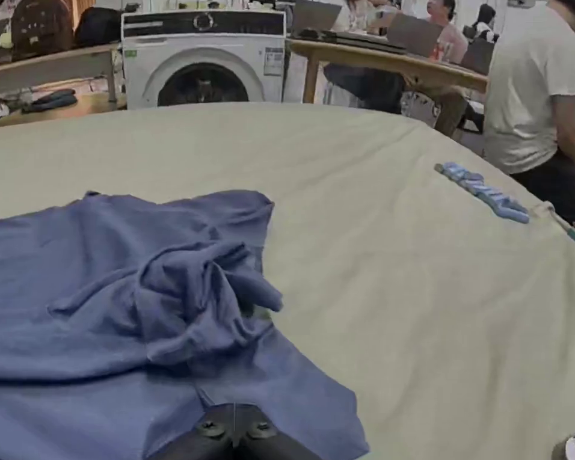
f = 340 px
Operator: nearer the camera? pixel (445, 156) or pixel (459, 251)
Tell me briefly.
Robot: Looks like pixel (459, 251).
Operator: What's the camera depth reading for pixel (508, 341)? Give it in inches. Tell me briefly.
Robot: Its depth is about 10.3in.
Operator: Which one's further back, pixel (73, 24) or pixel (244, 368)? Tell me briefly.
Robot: Pixel (73, 24) is the farther one.
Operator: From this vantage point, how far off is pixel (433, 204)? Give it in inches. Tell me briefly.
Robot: Looks like 18.1in.
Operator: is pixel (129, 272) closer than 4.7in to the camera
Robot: No.
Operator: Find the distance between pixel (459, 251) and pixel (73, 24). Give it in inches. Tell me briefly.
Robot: Straight line: 56.4in.
